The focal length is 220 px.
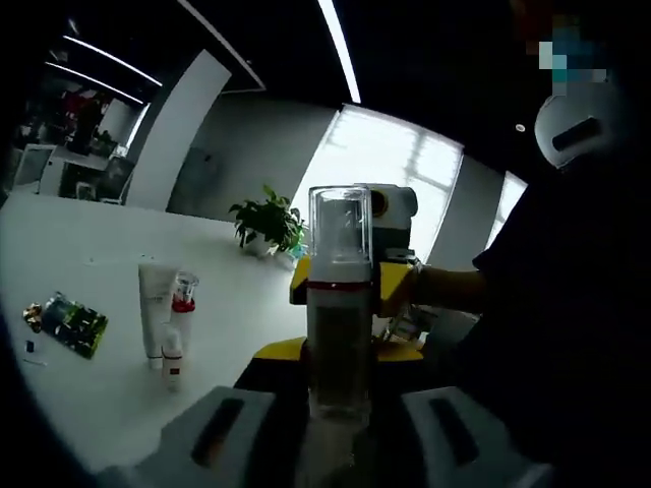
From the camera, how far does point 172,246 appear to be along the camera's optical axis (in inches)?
26.13

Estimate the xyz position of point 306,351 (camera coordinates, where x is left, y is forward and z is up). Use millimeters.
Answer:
(11, 97, -53)

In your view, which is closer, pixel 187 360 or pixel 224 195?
pixel 187 360

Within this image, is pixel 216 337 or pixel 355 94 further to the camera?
pixel 355 94

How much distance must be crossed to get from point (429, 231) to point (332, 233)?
2.470 metres

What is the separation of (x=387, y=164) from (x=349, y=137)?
60.9 centimetres

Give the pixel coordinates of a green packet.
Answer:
(73, 323)

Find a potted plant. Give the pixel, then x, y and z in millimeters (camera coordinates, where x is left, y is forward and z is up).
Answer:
[268,222], at (304, 1026, 108)

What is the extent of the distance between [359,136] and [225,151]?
81.77 inches

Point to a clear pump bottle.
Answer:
(339, 305)

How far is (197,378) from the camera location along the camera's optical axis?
0.827ft

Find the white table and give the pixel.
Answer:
(93, 244)

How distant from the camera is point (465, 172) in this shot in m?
2.112

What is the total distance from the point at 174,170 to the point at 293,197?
1.785m

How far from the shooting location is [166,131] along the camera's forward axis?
1.849 meters

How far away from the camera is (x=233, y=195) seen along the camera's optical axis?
111.26 inches

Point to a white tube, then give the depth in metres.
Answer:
[155,305], 0.200 metres

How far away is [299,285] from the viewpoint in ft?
0.347

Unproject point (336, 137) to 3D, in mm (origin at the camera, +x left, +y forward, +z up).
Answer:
(-86, 2564, 1388)

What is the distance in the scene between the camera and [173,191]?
120.85 inches

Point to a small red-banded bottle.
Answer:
(184, 303)

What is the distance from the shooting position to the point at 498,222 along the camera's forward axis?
2.014 m

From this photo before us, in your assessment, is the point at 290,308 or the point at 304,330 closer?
the point at 304,330
